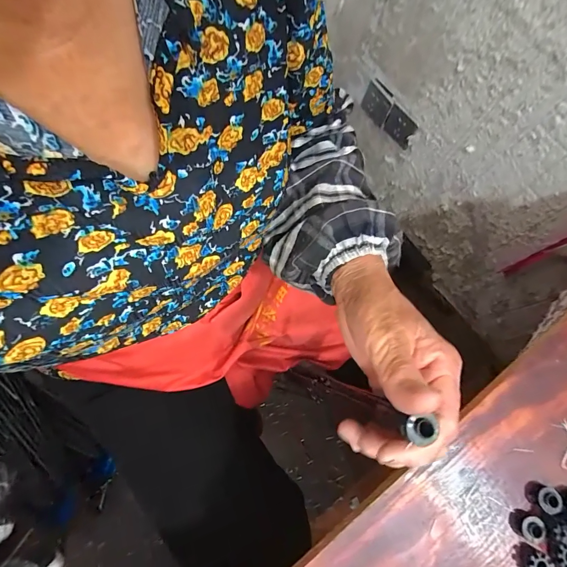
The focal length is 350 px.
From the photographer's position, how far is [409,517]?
278mm

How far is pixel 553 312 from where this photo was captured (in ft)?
1.889

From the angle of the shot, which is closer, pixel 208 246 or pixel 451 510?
pixel 208 246

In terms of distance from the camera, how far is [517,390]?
0.312 m

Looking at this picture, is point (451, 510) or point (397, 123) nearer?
point (451, 510)

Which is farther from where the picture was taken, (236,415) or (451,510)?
(236,415)

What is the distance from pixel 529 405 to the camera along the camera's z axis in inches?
12.05

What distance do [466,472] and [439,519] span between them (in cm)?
4.3

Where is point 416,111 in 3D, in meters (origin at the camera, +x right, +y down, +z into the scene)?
(0.312, -0.404, 0.812)

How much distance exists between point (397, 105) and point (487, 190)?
296mm

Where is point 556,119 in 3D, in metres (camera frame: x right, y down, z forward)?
(0.463, -0.278, 0.588)

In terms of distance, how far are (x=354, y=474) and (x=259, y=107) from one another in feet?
3.377

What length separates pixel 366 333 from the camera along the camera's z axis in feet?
0.724

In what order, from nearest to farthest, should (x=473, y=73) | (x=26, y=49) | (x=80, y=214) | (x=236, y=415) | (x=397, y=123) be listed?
(x=26, y=49) < (x=80, y=214) < (x=236, y=415) < (x=473, y=73) < (x=397, y=123)

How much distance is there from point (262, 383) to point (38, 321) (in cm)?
43.1

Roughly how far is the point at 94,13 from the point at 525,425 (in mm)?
404

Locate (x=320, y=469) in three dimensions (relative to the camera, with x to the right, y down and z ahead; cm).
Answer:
(10.8, 54.0, 100.3)

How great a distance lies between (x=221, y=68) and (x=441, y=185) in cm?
84.2

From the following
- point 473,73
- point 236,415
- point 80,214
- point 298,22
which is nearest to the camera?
point 80,214

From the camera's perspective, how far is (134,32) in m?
0.151

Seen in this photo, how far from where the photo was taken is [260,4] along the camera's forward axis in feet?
0.613

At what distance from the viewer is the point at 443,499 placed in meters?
0.281

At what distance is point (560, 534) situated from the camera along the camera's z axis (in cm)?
26.8
